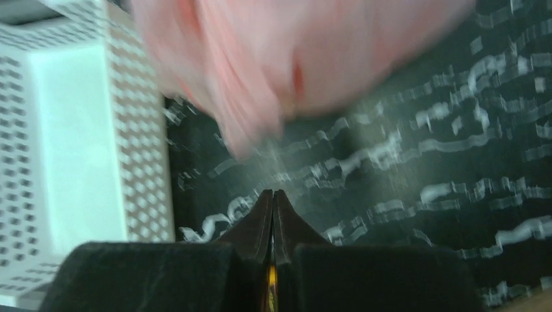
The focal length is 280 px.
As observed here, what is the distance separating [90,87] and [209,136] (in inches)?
6.55

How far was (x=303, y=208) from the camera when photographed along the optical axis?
29.0 cm

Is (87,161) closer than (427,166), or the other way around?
(427,166)

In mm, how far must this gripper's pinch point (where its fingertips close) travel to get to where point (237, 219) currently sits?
171

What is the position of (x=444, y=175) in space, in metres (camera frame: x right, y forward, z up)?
(0.153, 0.255, -0.015)

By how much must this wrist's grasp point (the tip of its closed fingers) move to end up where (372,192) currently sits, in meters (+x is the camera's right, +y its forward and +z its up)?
(0.101, 0.123, -0.015)

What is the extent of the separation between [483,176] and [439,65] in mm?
106

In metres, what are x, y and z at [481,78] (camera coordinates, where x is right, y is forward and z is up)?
(0.176, 0.240, 0.069)

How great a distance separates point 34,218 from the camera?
0.357 meters

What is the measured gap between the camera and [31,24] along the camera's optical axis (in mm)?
286

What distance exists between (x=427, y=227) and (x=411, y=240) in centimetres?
1.9

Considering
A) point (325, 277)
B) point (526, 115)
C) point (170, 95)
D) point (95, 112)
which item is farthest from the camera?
point (95, 112)

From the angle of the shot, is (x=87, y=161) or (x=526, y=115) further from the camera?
(x=87, y=161)

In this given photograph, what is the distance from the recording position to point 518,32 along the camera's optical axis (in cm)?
23.1

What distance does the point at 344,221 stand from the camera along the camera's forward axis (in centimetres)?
28.2

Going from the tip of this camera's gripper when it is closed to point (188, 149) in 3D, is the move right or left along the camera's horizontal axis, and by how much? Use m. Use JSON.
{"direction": "left", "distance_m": 0.090}

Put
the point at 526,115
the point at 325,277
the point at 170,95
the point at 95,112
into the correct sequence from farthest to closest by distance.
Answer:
1. the point at 95,112
2. the point at 170,95
3. the point at 526,115
4. the point at 325,277

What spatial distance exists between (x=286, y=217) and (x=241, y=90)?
5.8 centimetres

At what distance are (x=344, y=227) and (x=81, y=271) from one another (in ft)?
0.892

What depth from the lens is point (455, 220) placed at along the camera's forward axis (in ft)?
0.843

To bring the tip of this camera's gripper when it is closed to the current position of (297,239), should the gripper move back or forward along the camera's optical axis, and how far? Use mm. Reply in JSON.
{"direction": "back", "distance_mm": 66}

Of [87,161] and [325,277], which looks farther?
[87,161]

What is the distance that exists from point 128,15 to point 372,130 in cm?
25.5

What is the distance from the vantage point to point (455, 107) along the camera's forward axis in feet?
0.812

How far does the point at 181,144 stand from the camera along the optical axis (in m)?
0.317

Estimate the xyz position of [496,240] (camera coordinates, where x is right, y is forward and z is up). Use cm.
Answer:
(19.7, 25.1, -7.3)

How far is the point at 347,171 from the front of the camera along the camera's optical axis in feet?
0.906
